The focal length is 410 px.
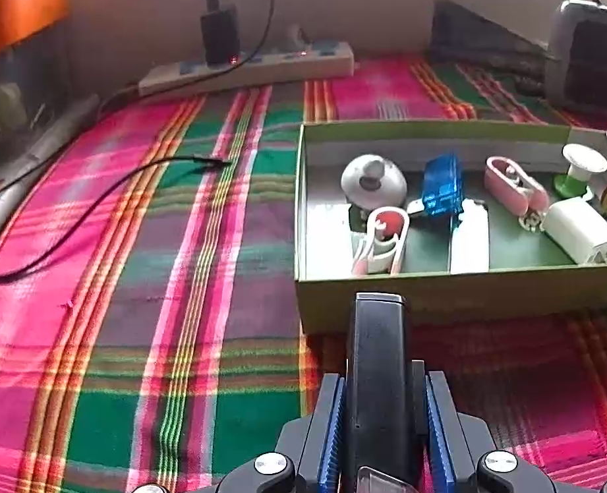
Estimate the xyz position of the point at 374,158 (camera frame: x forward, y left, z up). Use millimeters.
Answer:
(241, -42, 54)

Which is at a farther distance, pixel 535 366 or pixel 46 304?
pixel 46 304

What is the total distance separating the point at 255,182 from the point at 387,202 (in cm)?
9.8

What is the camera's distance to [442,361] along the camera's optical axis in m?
0.165

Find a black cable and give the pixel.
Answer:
(83, 222)

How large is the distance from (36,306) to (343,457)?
22.3 cm

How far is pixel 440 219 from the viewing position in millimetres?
233

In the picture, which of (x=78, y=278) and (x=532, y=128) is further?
(x=532, y=128)

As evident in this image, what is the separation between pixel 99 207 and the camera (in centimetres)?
28.6

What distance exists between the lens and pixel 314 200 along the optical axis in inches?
10.07

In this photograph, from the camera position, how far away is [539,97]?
1.301 ft

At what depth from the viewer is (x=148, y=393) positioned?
0.556ft

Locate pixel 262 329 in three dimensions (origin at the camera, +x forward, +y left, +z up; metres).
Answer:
(0.189, 0.020, -0.039)

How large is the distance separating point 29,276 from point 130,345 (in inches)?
4.80

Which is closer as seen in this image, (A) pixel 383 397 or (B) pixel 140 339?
(A) pixel 383 397

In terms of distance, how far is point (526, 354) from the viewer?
16.1 centimetres

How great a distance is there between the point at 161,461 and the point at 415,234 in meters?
0.176

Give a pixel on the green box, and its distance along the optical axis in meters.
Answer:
(499,297), 0.164 meters

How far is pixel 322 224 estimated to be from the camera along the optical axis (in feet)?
0.781
